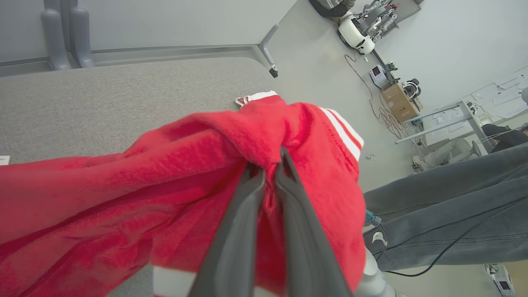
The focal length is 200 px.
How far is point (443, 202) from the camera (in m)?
0.593
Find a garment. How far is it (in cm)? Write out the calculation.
Position in the image: (459, 190)
Edge pixels: (445, 165), (465, 264)
Span in the image = sqrt((465 - 445)**2 + (264 - 165)**2) = 101 px
Real span ~ 29.9 cm
Distance from the camera = focal length * real span / span in the image = 200 * 29.9 / 101 = 59.2 cm
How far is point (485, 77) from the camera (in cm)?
235.5
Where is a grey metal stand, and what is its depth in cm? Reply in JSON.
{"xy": [262, 45], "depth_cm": 117.3}
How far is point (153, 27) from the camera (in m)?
0.657
